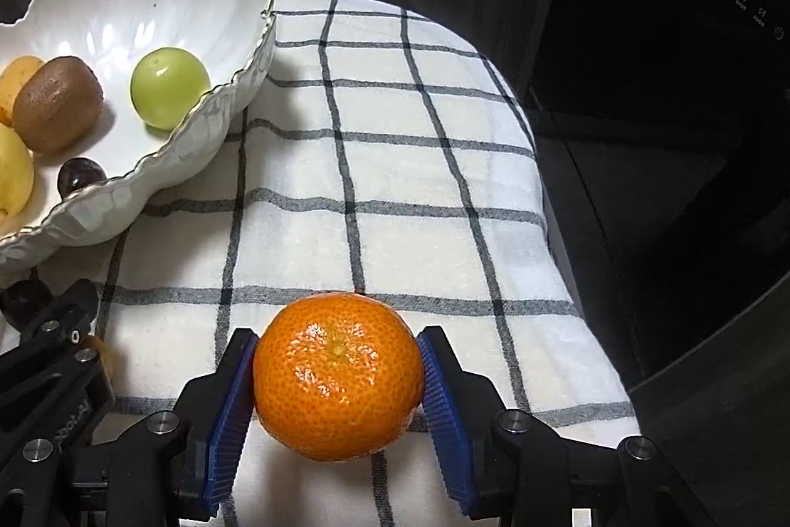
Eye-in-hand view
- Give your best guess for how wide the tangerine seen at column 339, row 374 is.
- 1.6 in
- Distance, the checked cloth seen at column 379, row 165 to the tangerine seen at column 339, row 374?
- 6.3 in
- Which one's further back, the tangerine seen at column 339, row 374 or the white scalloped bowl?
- The white scalloped bowl
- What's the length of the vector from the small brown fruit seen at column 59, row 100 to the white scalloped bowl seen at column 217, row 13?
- 5.0 in
